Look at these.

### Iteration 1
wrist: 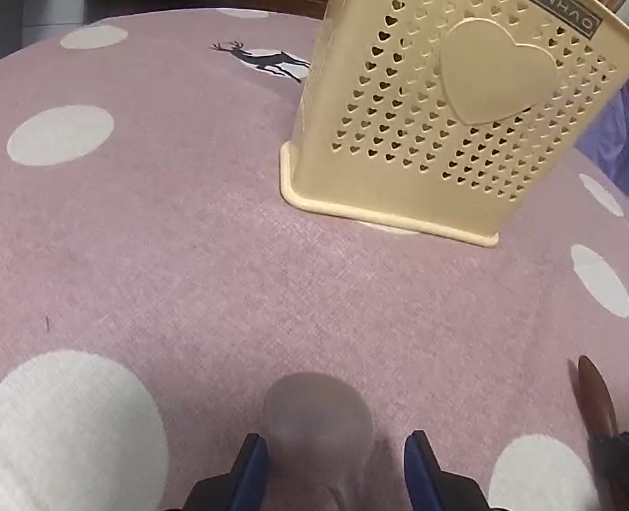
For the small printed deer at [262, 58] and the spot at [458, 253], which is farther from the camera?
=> the small printed deer at [262, 58]
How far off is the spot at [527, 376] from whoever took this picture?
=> 174 mm
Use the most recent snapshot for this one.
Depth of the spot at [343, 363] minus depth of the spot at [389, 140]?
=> -31 mm

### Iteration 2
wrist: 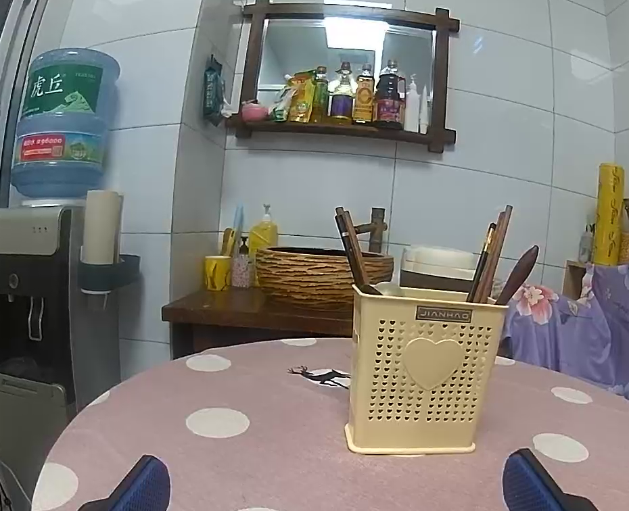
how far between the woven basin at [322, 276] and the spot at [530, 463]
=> 921 mm
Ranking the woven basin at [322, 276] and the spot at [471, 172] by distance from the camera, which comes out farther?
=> the spot at [471, 172]
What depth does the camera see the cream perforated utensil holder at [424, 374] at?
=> 356 mm
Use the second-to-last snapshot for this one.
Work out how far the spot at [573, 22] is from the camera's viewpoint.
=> 129 mm
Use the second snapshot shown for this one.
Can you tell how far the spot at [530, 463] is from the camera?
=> 86 mm
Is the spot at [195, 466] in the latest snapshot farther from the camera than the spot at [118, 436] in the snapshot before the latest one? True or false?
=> true
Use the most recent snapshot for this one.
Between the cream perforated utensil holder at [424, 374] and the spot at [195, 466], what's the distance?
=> 224 mm
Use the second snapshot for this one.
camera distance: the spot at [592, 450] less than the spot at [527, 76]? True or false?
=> true
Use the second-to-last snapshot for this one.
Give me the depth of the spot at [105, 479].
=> 100 mm
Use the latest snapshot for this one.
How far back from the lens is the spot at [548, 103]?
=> 1340 mm
